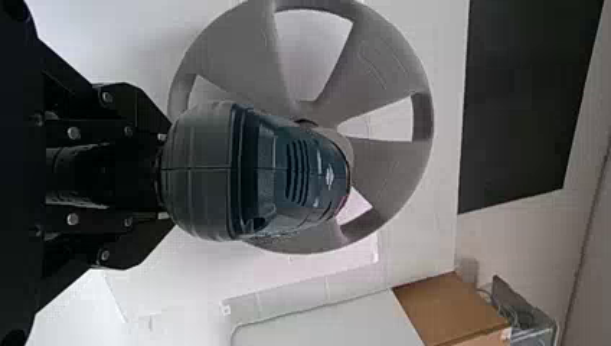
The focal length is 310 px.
Out of point (412, 268) and point (241, 68), the one further from the camera is point (412, 268).
Of the two, point (503, 278) and point (503, 159), the farther is point (503, 278).
From where the picture was taken, point (526, 185) is about 1.35 metres away.
Comparing point (103, 302) with point (520, 191), the object at greater depth is point (520, 191).
As the crow flies, point (520, 191) to point (503, 159) is 0.21 metres.
The Euclidean distance from point (103, 302) to point (241, 68) measures 0.35 metres.
